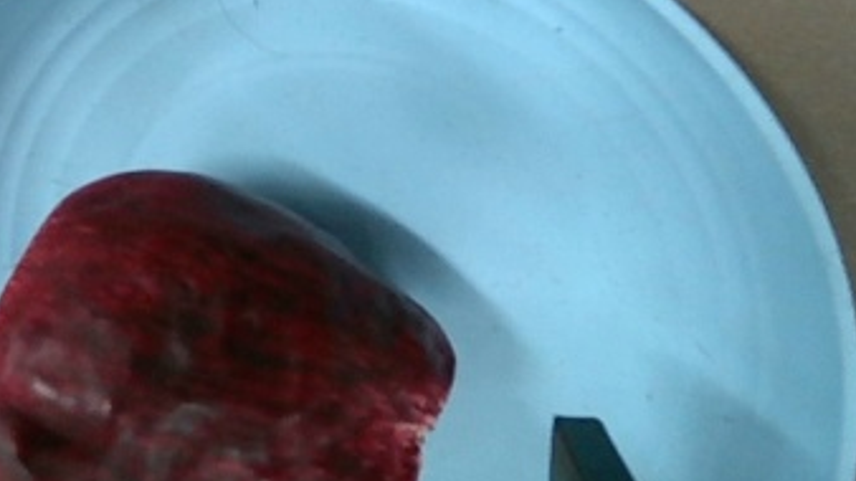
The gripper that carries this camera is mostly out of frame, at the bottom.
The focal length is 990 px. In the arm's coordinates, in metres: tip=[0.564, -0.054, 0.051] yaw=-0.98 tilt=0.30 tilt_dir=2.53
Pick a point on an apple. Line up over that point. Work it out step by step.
Apple: at (201, 370)
Going straight down, the gripper lands at: (260, 472)
Gap right in the image ~ -0.004 m
Gap up in the image ~ 0.024 m
Image right, in the arm's axes = (cos(yaw), sin(yaw)) = (cos(-0.98), sin(-0.98)) = (0.557, -0.830)
Image up, in the arm's axes = (-sin(yaw), cos(yaw)) = (0.830, 0.557)
Move = gap right * image right + gap up * image up = -0.004 * (0.557, -0.830) + 0.024 * (0.830, 0.557) = (0.018, 0.017) m
Target = tip + move = (0.564, -0.054) + (0.018, 0.017) = (0.582, -0.037) m
Distance to move = sqrt(0.018**2 + 0.017**2) = 0.025 m
Already lined up (within 0.02 m)? 0.025 >= 0.02, so no
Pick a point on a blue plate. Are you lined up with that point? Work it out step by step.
Blue plate: at (616, 143)
Going straight down, the gripper lands at: (260, 472)
Gap right in the image ~ 0.056 m
Gap up in the image ~ 0.049 m
Image right, in the arm's axes = (cos(yaw), sin(yaw)) = (cos(-0.98), sin(-0.98)) = (0.557, -0.830)
Image up, in the arm's axes = (-sin(yaw), cos(yaw)) = (0.830, 0.557)
Move = gap right * image right + gap up * image up = 0.056 * (0.557, -0.830) + 0.049 * (0.830, 0.557) = (0.072, -0.019) m
Target = tip + move = (0.564, -0.054) + (0.072, -0.019) = (0.636, -0.073) m
Distance to move = sqrt(0.072**2 + (-0.019)**2) = 0.074 m
Lined up (within 0.02 m)? 0.074 >= 0.02, so no
